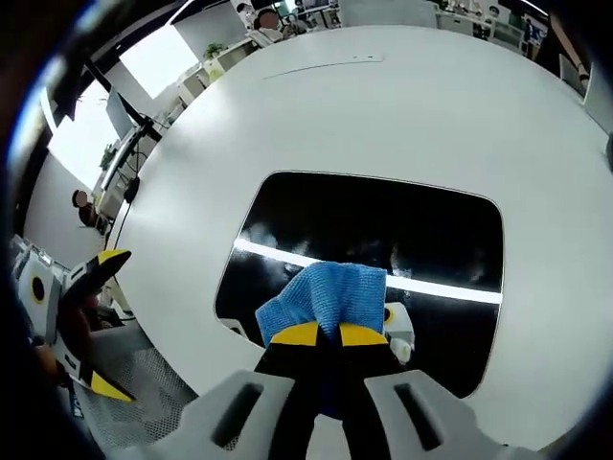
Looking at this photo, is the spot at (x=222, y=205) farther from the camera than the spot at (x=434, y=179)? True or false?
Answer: true
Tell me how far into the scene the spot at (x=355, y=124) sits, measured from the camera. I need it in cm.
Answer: ~21 centimetres
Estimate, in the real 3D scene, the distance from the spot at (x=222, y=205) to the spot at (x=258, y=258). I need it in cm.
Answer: ~10 centimetres
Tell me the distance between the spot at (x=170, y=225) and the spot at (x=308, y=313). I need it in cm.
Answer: ~26 centimetres
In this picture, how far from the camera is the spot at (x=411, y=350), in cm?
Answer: ~11 centimetres
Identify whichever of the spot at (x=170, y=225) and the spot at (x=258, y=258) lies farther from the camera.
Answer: the spot at (x=170, y=225)
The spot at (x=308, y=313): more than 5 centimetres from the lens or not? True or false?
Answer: true
